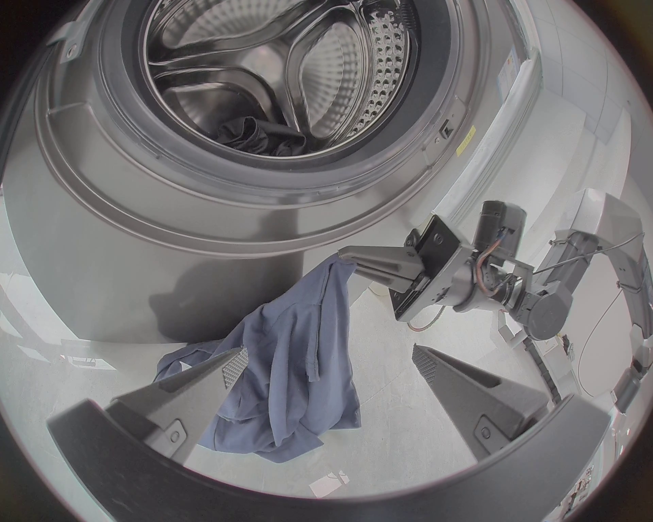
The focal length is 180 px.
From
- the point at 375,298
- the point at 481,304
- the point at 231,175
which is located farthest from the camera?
the point at 375,298

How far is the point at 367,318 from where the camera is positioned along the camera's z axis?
0.533 metres

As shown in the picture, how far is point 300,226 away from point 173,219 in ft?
0.424

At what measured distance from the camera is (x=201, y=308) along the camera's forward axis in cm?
20.5

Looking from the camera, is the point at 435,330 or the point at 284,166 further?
the point at 435,330

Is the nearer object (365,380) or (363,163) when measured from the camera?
(363,163)

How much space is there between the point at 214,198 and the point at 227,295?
13.0 centimetres

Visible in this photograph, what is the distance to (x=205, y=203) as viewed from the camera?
13.3 cm

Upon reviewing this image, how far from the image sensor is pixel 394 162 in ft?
0.585

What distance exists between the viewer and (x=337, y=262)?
0.487 ft

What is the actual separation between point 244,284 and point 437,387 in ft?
0.714

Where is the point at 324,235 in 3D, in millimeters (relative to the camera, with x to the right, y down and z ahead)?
(-1, -32, 218)

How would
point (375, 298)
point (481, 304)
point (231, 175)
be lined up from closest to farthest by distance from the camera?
1. point (231, 175)
2. point (481, 304)
3. point (375, 298)

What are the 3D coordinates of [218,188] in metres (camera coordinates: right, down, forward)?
(-0.087, -0.059, 0.124)

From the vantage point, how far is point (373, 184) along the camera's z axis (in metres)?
0.193

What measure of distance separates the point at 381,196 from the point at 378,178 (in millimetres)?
31

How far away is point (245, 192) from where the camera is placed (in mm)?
138

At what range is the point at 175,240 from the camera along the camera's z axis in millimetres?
133

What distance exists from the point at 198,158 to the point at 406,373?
602 millimetres

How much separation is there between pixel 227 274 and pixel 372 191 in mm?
197

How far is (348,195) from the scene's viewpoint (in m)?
0.190

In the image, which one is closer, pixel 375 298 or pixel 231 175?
pixel 231 175

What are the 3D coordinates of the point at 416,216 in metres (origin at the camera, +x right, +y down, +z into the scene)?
(0.152, -0.073, 0.272)
